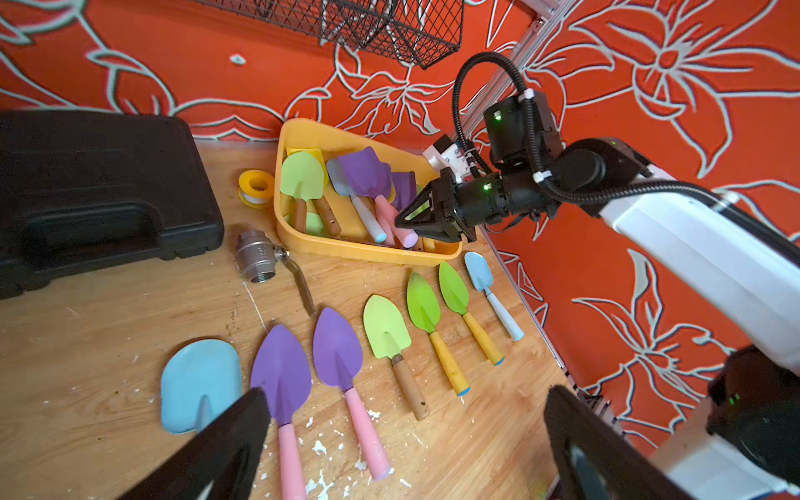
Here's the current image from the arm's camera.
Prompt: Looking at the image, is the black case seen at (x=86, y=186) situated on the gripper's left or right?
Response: Confirmed: left.

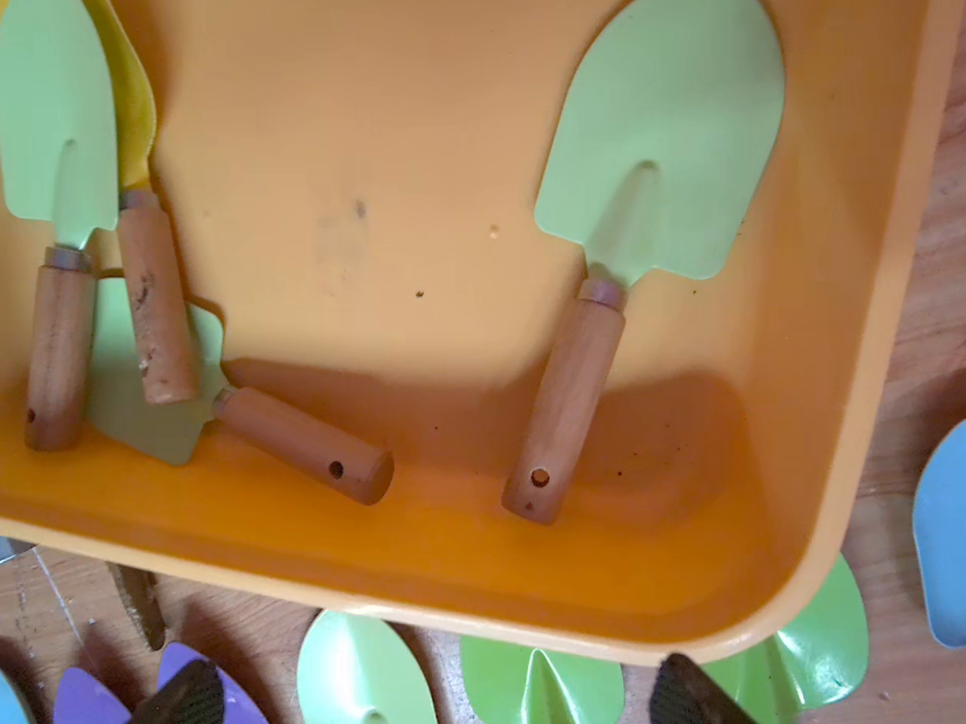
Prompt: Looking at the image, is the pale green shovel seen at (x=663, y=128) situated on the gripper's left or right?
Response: Confirmed: right.

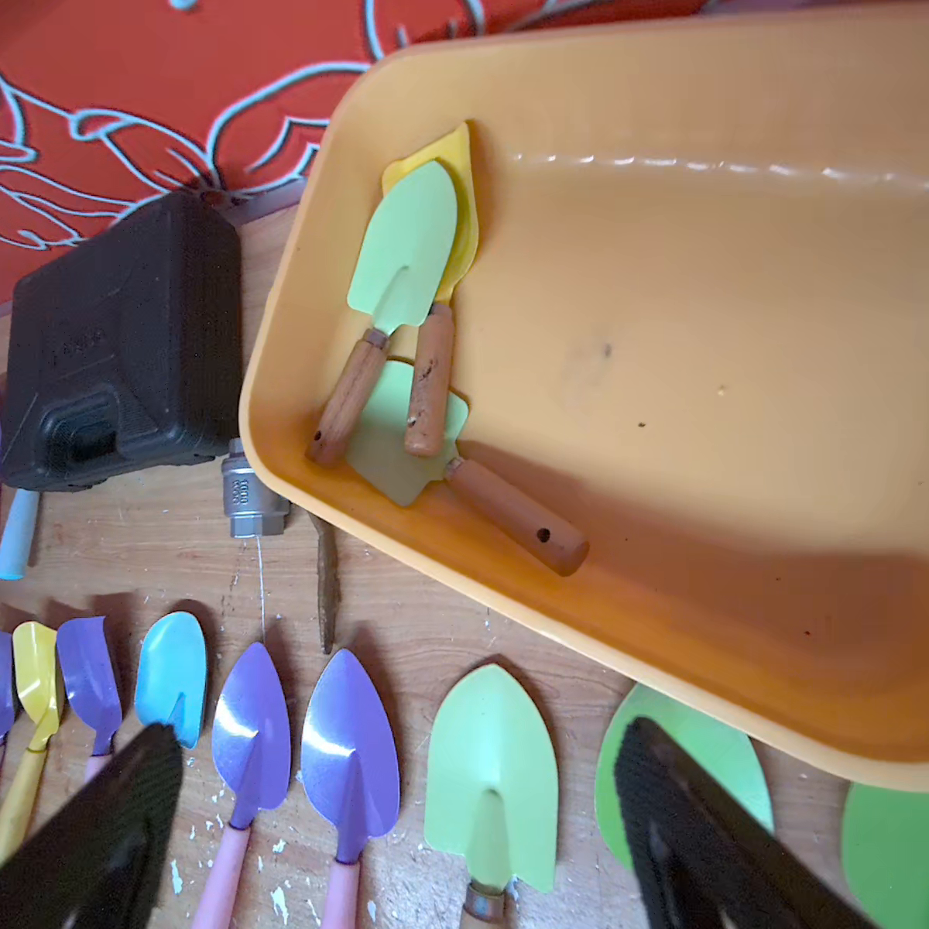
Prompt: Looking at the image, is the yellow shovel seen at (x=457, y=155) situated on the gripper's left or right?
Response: Confirmed: right.

